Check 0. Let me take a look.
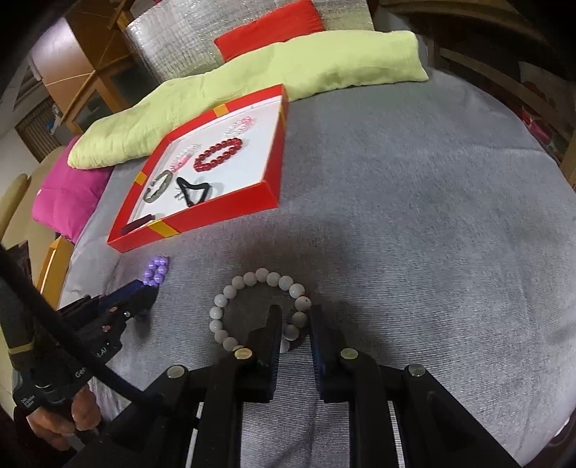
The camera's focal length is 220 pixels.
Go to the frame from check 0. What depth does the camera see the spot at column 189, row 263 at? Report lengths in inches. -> 7 inches
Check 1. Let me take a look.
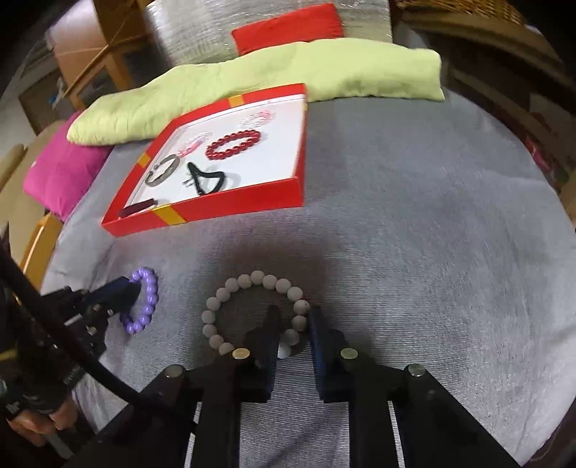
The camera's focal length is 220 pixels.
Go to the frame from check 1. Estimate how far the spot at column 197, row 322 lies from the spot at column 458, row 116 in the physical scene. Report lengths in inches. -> 18 inches
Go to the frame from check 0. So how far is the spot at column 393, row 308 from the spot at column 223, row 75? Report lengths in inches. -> 19 inches
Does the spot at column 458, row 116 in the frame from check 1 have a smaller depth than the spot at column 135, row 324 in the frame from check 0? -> no
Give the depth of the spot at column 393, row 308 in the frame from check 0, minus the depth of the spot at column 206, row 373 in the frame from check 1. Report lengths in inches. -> 2 inches
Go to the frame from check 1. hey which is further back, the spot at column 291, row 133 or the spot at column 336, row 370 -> the spot at column 291, row 133
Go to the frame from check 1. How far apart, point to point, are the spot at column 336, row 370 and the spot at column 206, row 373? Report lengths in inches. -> 2 inches
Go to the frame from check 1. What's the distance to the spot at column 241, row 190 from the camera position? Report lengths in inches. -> 6 inches
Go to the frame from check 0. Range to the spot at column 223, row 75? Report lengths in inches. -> 12 inches
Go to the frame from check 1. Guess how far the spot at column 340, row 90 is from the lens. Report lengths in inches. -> 11 inches
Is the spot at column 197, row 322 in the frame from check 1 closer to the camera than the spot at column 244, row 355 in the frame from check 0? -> no
